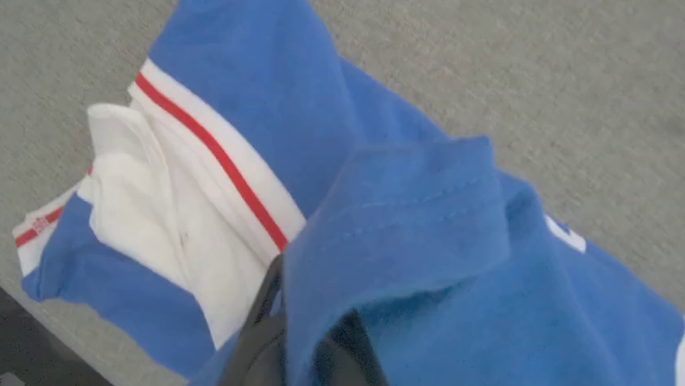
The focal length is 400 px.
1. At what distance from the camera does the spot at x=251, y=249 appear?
0.145 meters
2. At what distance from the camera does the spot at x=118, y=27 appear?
0.171 meters
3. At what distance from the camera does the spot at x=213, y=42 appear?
0.154 meters
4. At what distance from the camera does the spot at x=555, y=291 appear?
0.138 meters
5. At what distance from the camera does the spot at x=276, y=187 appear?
0.148 meters
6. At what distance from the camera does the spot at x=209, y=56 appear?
0.153 meters
